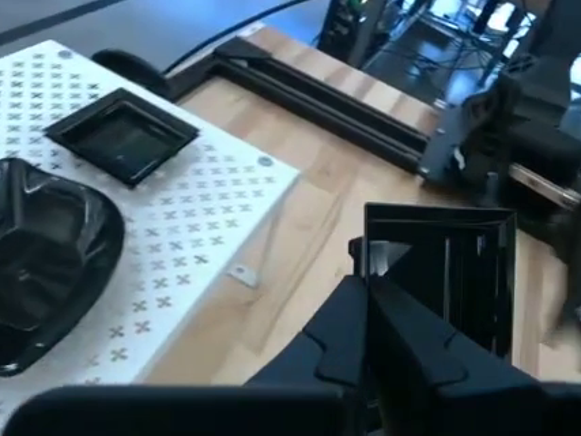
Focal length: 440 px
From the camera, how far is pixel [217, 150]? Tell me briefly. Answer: 12.0 inches from the camera.
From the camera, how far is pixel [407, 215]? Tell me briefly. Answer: 4.6 inches from the camera.
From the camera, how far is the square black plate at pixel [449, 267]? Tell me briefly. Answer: 4.8 inches from the camera.
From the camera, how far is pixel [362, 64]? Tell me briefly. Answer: 76.0 inches from the camera.
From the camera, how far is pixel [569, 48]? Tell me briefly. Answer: 16.8 inches from the camera.
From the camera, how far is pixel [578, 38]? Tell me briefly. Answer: 16.6 inches from the camera.
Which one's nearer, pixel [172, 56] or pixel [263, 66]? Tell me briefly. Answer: That's pixel [263, 66].
